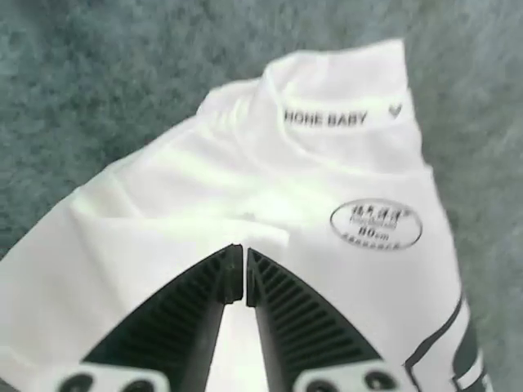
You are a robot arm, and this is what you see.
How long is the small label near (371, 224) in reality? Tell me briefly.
0.035 metres.
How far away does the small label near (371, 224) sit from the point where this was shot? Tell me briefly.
Depth: 0.145 metres.
